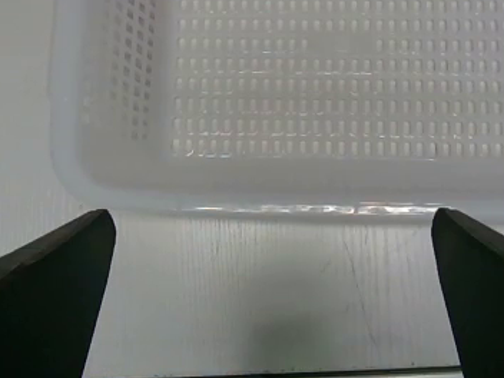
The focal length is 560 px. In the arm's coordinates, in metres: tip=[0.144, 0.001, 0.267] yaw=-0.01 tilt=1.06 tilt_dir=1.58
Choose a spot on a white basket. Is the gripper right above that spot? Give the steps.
White basket: pixel (345, 10)
Spot straight below the gripper: (287, 245)
Error right in the picture ≈ 0.046 m
Error up in the picture ≈ 0.180 m
Picture right, in the arm's axes = (cos(yaw), sin(yaw)) = (cos(-0.01), sin(-0.01)) = (1.000, -0.010)
Picture up, in the arm's axes = (-sin(yaw), cos(yaw)) = (0.010, 1.000)
Move = error right × picture right + error up × picture up = 0.046 × (1.000, -0.010) + 0.180 × (0.010, 1.000) = (0.048, 0.180) m
Target = tip + move = (0.144, 0.001) + (0.048, 0.180) = (0.192, 0.181) m
Distance to move = √(0.048² + 0.180²) = 0.186 m
Lined up (within 0.02 m)? 0.186 ≥ 0.02, so no
